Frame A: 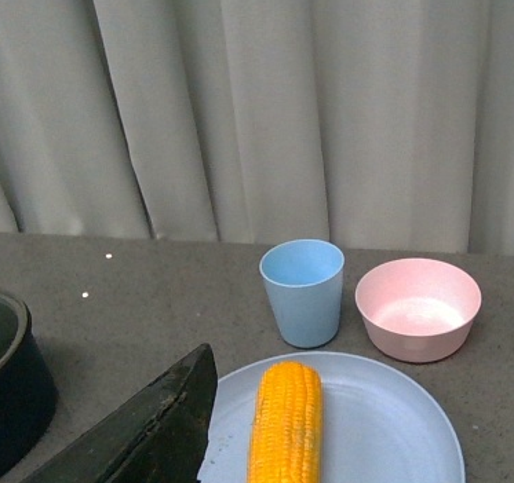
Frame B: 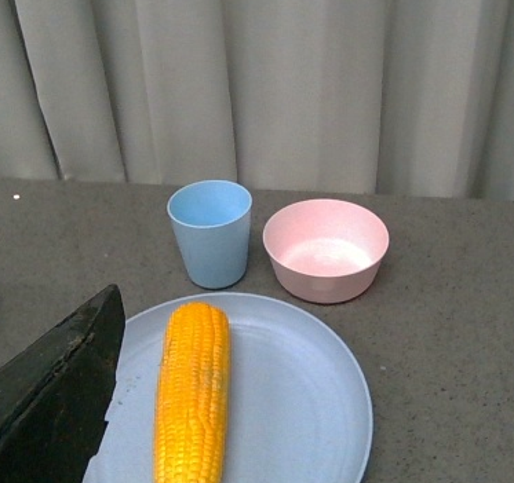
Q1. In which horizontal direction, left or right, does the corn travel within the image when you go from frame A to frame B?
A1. left

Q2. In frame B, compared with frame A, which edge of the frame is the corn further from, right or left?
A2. right

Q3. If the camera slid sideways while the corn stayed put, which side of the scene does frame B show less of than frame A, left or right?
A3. left

